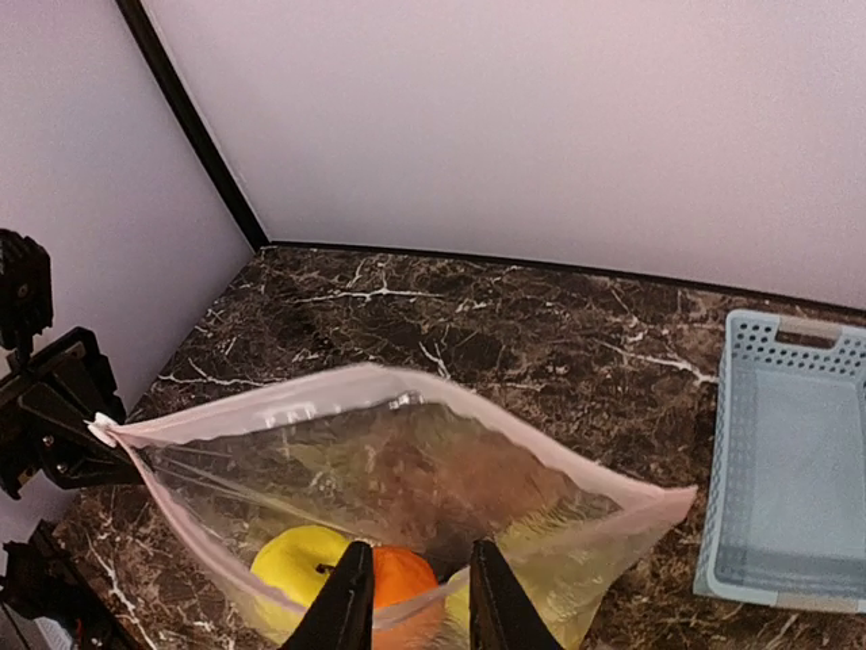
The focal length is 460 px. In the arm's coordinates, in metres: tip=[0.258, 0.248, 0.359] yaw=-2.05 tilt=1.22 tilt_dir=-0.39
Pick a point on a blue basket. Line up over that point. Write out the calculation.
Blue basket: pixel (782, 545)
Where the gripper would land: (519, 647)
Offset right in the picture ≈ 0.268 m
Offset up in the picture ≈ 0.039 m
Picture right, in the arm's axes = (cos(yaw), sin(yaw)) = (cos(-2.05), sin(-2.05)) = (-0.461, -0.887)
Picture up, in the arm's axes = (-sin(yaw), cos(yaw)) = (0.887, -0.461)
Move = offset right × picture right + offset up × picture up = 0.268 × (-0.461, -0.887) + 0.039 × (0.887, -0.461) = (-0.089, -0.256) m
New position = tip + move = (0.258, 0.248) + (-0.089, -0.256) = (0.169, -0.008) m
Distance to move = √((-0.089)² + (-0.256)²) = 0.271 m
Lined up before the move (within 0.02 m)? 0.271 ≥ 0.02, so no
